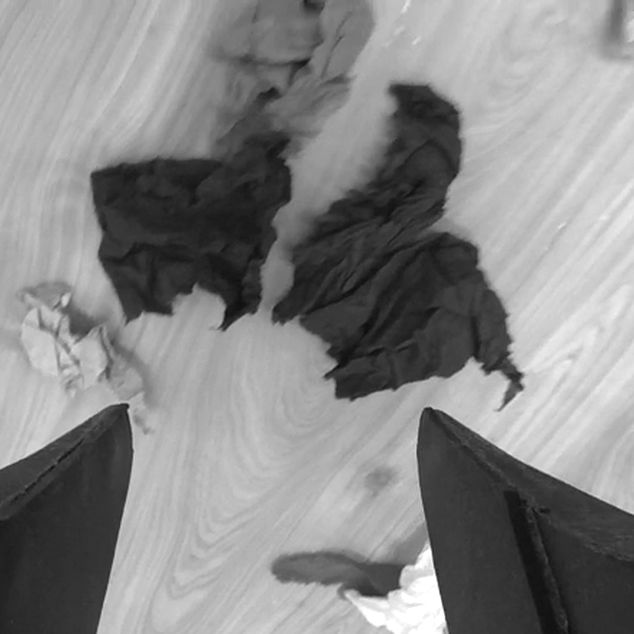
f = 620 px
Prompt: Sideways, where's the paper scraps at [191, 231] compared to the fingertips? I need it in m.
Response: left: 0.033

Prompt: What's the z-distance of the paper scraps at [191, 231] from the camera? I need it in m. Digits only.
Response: 0.240

